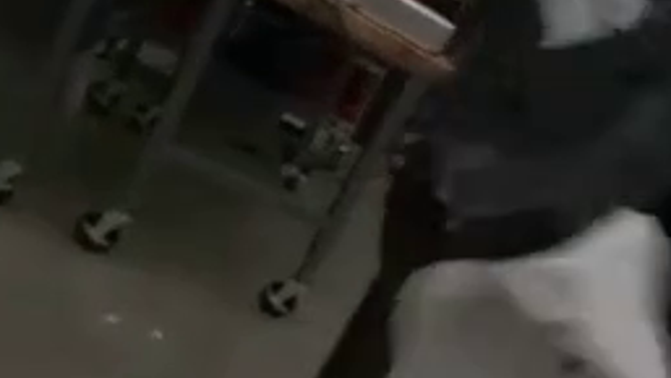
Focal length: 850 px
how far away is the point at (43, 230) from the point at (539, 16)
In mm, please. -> I get 2591 millimeters.
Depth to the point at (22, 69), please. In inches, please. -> The point at (22, 69) sits about 119.0 inches away.
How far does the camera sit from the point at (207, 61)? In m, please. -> The depth is 2.565 meters.
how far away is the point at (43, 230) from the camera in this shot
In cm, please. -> About 262.0 centimeters.
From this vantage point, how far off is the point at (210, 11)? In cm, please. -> The camera is 251.1 centimeters from the point at (210, 11).
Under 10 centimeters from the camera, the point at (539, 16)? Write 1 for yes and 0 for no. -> 0
